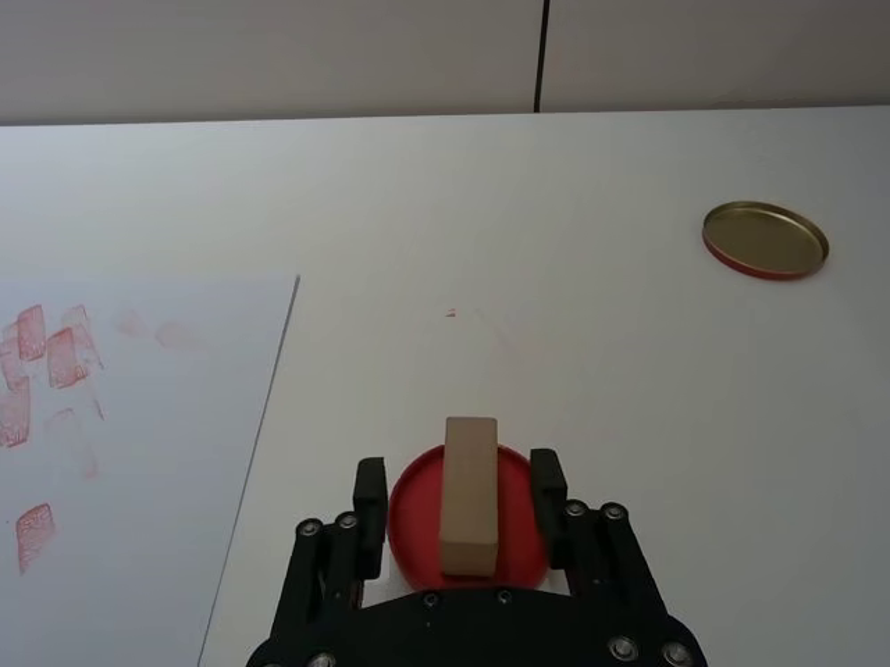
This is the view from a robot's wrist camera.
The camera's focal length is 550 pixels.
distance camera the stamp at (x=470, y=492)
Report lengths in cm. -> Approximately 16.8 centimeters.
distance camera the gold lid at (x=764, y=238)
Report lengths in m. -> The gold lid at (x=764, y=238) sits about 0.324 meters away.
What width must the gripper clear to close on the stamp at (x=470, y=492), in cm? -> Somewhere near 1.7 centimeters.
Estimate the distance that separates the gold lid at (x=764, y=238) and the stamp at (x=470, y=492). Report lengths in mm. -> Close to 262 millimeters.
